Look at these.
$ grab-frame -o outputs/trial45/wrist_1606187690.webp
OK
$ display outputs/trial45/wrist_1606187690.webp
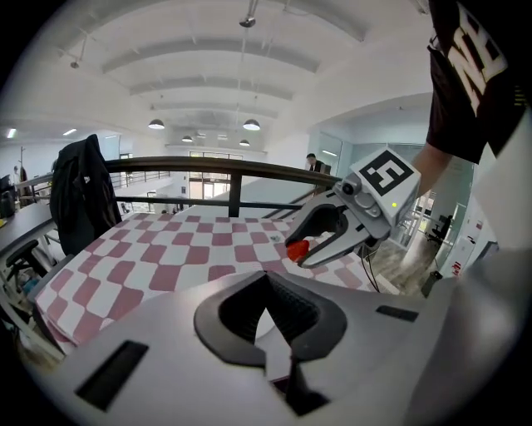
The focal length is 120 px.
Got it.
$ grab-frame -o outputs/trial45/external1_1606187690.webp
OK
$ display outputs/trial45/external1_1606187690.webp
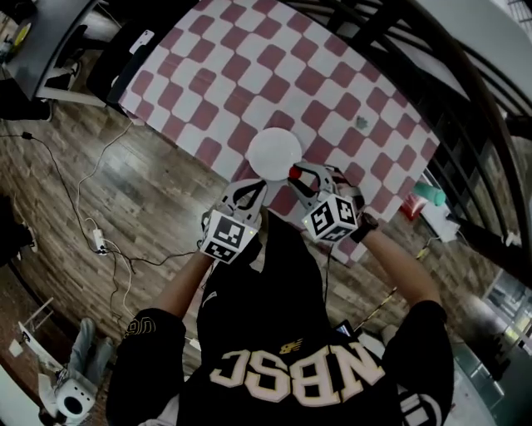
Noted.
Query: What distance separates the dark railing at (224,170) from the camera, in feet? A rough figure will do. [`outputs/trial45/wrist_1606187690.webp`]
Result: 2 feet
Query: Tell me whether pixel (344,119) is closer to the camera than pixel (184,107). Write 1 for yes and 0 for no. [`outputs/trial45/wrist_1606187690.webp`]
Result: 1
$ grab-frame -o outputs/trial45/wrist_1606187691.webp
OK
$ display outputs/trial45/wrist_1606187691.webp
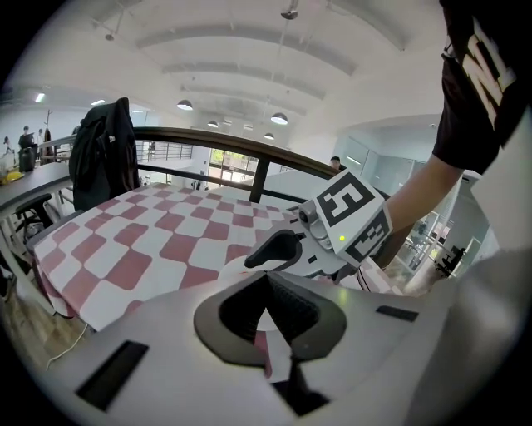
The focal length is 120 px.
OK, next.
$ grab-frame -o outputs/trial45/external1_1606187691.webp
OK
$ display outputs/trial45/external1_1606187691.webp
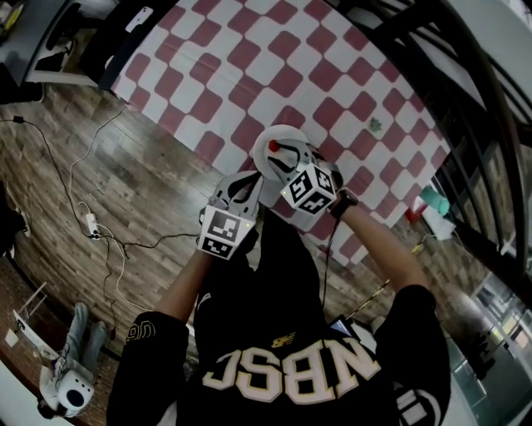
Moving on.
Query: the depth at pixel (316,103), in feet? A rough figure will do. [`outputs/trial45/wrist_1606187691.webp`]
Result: 11 feet
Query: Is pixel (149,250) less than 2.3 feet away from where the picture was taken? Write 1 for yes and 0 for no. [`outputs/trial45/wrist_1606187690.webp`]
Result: 1
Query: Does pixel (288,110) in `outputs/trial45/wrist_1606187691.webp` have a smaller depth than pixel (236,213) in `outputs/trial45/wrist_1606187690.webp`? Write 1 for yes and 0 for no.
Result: 0
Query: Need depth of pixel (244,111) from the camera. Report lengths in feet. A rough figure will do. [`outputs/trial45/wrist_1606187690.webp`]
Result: 14 feet
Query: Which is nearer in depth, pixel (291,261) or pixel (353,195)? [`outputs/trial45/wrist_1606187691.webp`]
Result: pixel (353,195)
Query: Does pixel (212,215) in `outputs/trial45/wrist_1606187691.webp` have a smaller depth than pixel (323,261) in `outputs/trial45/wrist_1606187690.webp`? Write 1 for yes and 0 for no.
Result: 0
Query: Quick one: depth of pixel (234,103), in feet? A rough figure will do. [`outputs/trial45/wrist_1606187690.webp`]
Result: 13 feet
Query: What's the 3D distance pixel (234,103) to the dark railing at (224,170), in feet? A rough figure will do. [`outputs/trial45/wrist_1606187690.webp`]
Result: 17 feet
